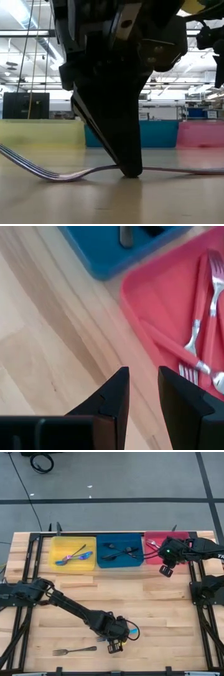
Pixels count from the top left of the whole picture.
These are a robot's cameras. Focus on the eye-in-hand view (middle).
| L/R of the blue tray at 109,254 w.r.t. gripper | left |
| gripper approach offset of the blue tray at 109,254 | 19.1 centimetres |
